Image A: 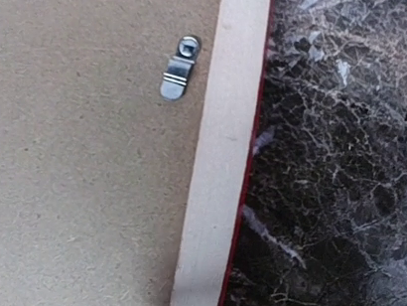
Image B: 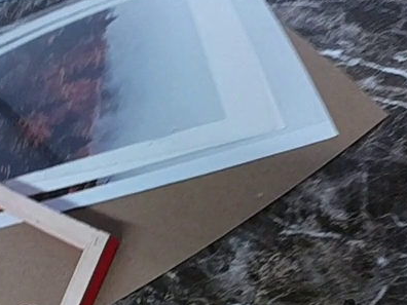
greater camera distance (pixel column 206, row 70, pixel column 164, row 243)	Pixel column 206, row 70.
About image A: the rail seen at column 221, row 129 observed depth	11.0 centimetres.
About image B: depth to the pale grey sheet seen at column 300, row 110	31.4 centimetres.
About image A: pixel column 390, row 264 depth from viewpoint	10.6 centimetres.
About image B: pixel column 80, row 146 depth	33.5 centimetres.
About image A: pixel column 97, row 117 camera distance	12.3 centimetres.
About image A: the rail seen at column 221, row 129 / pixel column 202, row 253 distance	4.1 centimetres.
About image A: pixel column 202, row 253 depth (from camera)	10.7 centimetres.
